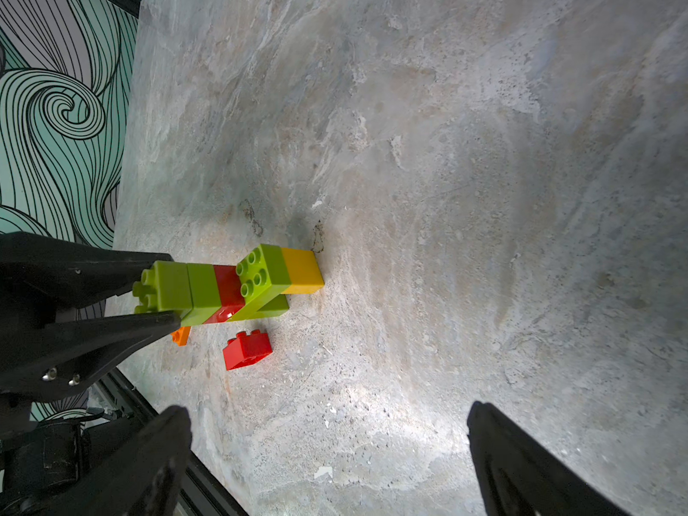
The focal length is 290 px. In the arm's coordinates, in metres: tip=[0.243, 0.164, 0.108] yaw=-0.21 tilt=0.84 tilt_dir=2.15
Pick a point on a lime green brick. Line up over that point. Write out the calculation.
Lime green brick: pixel (202, 271)
Where the gripper would land: (435, 355)
Offset right in the picture ≈ -0.140 m
Offset up in the picture ≈ 0.049 m
Picture right, in the arm's axes = (cos(yaw), sin(yaw)) = (cos(-0.21), sin(-0.21)) = (0.978, -0.208)
Picture up, in the arm's axes = (-sin(yaw), cos(yaw)) = (0.208, 0.978)
Move = offset right × picture right + offset up × picture up = -0.140 × (0.978, -0.208) + 0.049 × (0.208, 0.978) = (-0.127, 0.077) m
Target = tip + move = (0.243, 0.164) + (-0.127, 0.077) = (0.116, 0.241) m
Distance to move = √((-0.127)² + 0.077²) = 0.149 m
Lined up before the move (within 0.02 m)? 0.149 ≥ 0.02, so no
